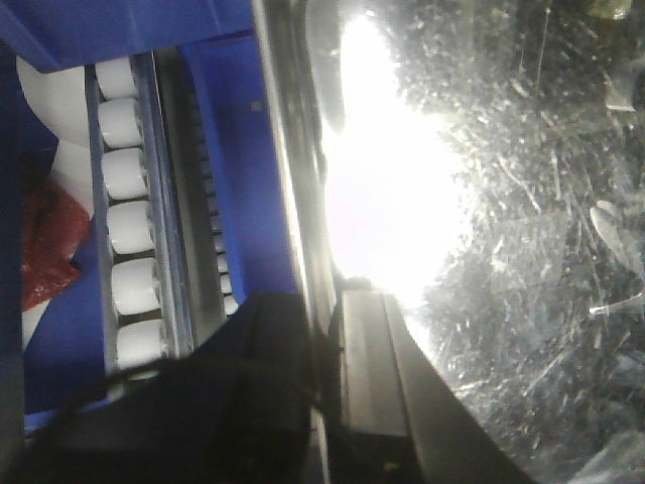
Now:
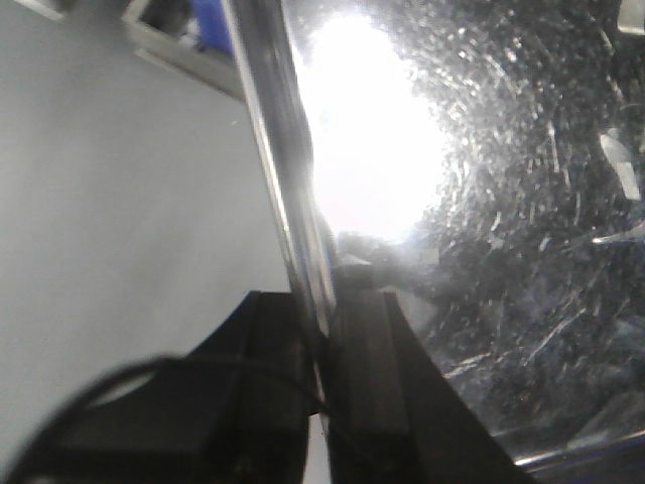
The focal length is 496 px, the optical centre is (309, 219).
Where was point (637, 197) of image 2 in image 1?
[611, 315]
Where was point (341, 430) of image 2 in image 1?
on the gripper
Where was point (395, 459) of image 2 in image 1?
on the gripper
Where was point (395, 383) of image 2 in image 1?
on the gripper
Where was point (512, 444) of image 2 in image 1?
out of view
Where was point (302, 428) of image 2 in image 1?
on the gripper
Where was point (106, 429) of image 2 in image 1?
on the gripper
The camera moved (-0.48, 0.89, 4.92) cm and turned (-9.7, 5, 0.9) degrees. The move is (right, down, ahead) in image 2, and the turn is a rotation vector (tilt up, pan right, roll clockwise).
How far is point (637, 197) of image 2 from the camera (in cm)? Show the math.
In image 1: (611, 315)
Lens distortion: small
With the camera's turn undone = (611, 315) rotated by (9.7, -5, -0.9) degrees = (551, 223)
Disparity in x = 551 - 637 = -86 px
Pixels from centre = 551 - 309 = 242 px
Depth = (focal length × move right - pixels from centre × move ahead) / disparity = (496 × (-0.48) - 242 × 4.92) / (-86) = (-238.08 - 1190.64) / (-86) = -1428.72 / (-86) = 16.6 cm
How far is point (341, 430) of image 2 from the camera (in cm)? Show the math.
In image 1: it moves with the camera, so can't triangulate
Estimated depth ≈ 7.7 cm
